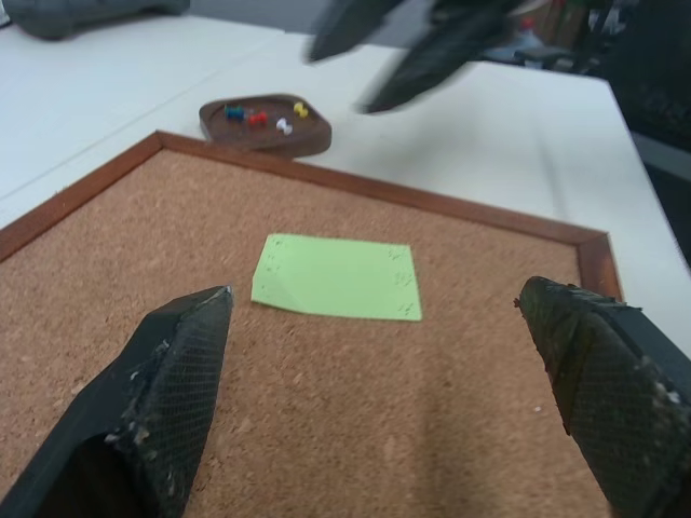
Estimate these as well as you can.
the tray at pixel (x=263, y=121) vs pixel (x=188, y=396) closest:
pixel (x=188, y=396)
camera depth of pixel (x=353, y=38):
21 centimeters
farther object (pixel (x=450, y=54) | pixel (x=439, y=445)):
pixel (x=450, y=54)
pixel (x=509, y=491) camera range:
13 centimeters
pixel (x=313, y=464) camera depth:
14 centimeters
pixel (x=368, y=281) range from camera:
20 centimeters
